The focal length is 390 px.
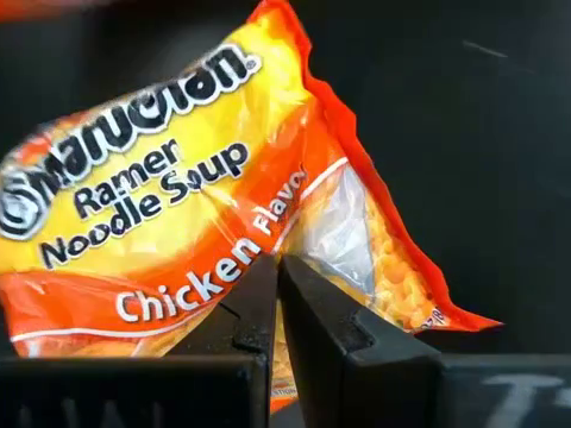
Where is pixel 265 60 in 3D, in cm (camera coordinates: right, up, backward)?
(-0.6, 4.6, -11.7)

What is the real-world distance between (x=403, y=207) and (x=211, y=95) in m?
0.067

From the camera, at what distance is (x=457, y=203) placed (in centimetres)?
12.1

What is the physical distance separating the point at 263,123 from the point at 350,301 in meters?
0.060

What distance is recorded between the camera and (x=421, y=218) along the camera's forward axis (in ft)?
0.397

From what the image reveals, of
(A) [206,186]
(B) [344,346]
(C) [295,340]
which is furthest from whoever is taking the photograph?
(A) [206,186]

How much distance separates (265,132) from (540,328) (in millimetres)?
97

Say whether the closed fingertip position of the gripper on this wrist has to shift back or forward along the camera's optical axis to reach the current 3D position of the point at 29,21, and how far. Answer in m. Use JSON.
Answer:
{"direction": "forward", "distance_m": 0.024}

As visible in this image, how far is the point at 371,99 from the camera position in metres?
0.124

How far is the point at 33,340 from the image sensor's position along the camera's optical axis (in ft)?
0.347

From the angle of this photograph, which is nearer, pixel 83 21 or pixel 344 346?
pixel 344 346

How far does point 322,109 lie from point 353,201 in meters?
0.029

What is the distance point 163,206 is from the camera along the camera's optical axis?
0.112m

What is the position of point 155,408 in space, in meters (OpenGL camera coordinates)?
(-0.012, -0.018, -0.035)

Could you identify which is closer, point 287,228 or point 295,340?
point 295,340

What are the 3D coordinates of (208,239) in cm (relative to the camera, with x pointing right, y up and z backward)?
(-2.2, -0.7, -11.1)

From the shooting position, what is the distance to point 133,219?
111mm

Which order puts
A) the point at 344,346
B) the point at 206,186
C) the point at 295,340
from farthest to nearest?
the point at 206,186
the point at 295,340
the point at 344,346

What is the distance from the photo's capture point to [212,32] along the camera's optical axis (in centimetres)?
12.8

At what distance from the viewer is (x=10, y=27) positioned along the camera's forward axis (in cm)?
13.4

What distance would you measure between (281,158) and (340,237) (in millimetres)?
28

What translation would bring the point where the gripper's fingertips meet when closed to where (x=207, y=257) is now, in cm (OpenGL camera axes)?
(-2.3, 0.6, -0.1)

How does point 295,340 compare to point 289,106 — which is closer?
point 295,340

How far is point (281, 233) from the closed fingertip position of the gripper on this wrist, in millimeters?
14

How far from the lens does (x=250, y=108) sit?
0.378ft

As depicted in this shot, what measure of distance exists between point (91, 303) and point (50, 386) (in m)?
0.083

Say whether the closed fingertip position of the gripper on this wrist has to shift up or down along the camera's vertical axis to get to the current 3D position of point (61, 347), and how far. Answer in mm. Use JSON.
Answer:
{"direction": "down", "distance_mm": 20}
